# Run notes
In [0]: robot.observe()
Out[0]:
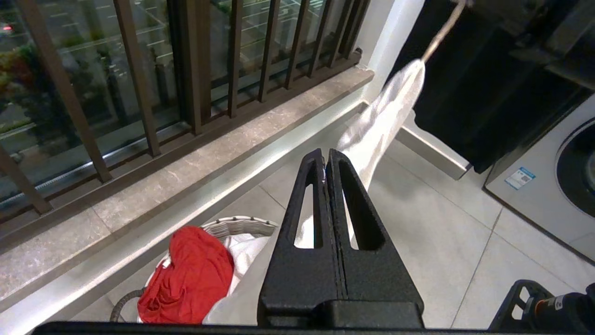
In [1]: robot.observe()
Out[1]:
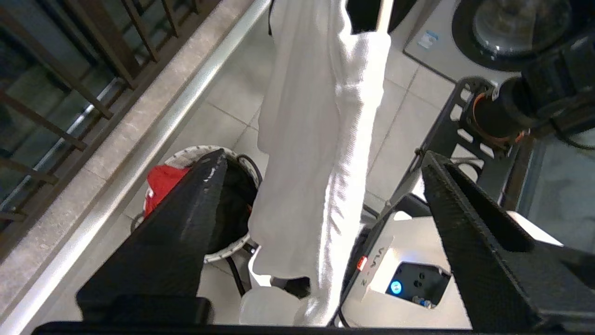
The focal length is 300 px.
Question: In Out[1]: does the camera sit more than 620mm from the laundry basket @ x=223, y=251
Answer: Yes.

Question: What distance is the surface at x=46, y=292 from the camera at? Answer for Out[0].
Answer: Around 706mm.

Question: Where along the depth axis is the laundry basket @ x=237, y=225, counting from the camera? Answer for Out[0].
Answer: Around 705mm.

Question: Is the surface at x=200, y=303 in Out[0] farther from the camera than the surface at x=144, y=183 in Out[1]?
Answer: No.

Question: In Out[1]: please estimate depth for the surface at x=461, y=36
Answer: Around 1308mm.

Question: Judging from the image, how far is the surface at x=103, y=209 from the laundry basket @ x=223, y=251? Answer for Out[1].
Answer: Around 540mm.

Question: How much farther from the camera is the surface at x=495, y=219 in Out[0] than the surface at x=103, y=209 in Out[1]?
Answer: 191mm.

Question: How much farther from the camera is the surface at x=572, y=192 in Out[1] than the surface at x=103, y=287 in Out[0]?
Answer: 476mm.

